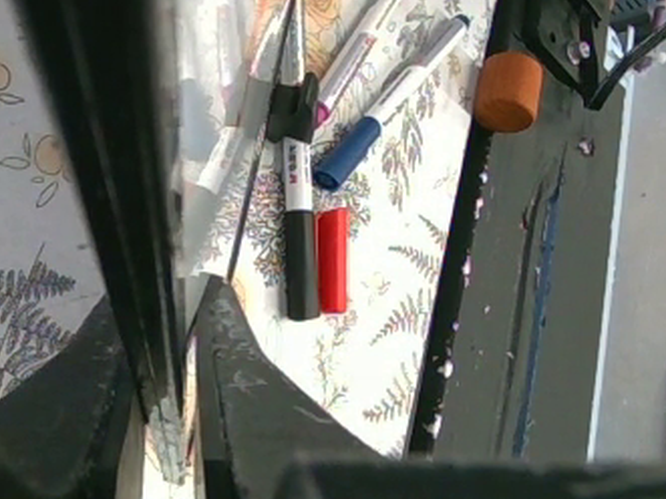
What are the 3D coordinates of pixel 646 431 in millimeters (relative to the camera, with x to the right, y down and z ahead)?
(172, 101, 532)

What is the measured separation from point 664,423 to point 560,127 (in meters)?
0.185

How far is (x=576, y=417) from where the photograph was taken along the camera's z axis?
475mm

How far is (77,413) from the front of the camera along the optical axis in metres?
0.083

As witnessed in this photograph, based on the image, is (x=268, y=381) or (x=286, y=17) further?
(x=286, y=17)

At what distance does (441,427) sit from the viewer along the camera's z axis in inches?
15.60

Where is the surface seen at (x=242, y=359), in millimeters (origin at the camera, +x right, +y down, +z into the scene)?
(-11, 13, 102)

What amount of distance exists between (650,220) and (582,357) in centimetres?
12.9

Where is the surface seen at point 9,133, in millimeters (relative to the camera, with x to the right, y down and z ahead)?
(-99, -35, 252)

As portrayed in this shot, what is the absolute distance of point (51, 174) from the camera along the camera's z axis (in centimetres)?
26.2

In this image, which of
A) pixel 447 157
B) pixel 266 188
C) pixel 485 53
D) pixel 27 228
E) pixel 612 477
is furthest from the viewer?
pixel 485 53

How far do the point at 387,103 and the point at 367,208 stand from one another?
0.157 feet

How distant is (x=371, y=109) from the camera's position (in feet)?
1.243

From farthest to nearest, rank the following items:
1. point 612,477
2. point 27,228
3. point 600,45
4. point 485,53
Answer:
point 600,45 → point 485,53 → point 27,228 → point 612,477

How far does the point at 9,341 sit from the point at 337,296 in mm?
137

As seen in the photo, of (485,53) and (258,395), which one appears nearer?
(258,395)

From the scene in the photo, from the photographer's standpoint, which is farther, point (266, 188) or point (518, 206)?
point (518, 206)

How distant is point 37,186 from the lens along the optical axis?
0.258 meters

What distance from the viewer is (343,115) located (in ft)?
1.216

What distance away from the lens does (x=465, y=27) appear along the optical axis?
435mm

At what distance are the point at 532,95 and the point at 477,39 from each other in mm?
43

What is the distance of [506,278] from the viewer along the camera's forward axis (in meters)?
0.448

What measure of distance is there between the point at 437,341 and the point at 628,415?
0.558ft
